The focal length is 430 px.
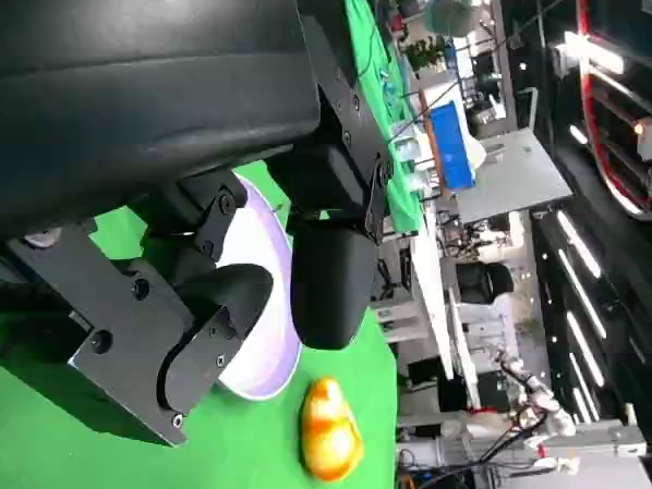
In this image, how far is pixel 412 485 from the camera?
2.603 meters

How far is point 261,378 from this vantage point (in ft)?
1.228

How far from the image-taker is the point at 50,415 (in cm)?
20.2

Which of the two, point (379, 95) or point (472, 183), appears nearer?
point (379, 95)

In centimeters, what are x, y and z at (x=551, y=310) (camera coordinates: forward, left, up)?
(560.3, -296.9, -88.1)

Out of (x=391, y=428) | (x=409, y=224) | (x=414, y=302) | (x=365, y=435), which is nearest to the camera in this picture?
(x=365, y=435)

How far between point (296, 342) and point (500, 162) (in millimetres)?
1484

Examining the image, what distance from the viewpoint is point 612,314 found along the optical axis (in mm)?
5335

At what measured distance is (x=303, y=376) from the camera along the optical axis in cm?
47.8

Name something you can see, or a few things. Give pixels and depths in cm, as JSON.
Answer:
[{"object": "plate", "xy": [269, 358], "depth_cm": 40.0}]

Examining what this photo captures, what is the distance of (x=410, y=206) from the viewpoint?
1.153m

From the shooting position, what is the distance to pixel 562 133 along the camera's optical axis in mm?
5856

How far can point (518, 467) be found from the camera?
8.602 feet

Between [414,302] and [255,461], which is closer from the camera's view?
[255,461]

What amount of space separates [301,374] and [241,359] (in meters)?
0.128

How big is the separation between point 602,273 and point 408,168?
17.828ft

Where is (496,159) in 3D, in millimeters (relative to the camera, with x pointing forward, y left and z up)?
(1688, -672, 337)

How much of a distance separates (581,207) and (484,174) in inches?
188.40
